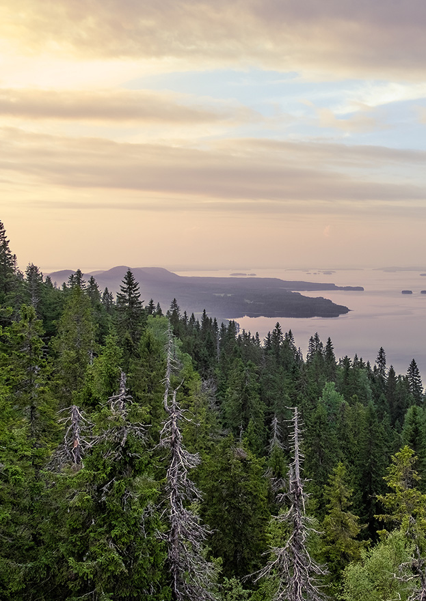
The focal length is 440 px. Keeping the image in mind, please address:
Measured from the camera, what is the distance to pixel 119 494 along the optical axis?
1338 cm

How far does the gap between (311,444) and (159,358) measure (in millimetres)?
18420

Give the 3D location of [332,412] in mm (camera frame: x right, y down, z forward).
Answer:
(21506, 20093, 78625)

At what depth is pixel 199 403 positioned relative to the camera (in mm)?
45094

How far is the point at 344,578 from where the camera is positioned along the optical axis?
2494 centimetres

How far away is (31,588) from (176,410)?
761cm

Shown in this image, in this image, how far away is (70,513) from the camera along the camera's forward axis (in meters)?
14.1

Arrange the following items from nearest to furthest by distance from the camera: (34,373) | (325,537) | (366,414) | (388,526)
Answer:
(34,373) → (325,537) → (388,526) → (366,414)

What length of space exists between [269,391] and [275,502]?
41.0 meters

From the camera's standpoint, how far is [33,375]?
22.2 metres

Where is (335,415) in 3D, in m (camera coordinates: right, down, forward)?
(22.31, 21.00, 79.75)

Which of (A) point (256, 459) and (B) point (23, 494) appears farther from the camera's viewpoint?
(A) point (256, 459)

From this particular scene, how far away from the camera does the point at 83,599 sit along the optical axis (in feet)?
44.3

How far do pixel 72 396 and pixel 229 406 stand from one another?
3301 centimetres

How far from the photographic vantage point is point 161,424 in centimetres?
2997

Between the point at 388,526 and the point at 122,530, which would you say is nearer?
the point at 122,530

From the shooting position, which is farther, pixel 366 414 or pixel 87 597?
pixel 366 414

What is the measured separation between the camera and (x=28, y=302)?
57.7 metres

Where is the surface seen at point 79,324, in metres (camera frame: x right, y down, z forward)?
(-13.75, 2.50, 45.12)

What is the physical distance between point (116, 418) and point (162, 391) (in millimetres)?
21665

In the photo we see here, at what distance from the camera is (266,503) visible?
106 feet

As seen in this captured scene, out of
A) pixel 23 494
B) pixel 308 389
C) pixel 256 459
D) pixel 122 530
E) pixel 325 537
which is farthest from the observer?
pixel 308 389

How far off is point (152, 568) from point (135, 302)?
34.1 meters
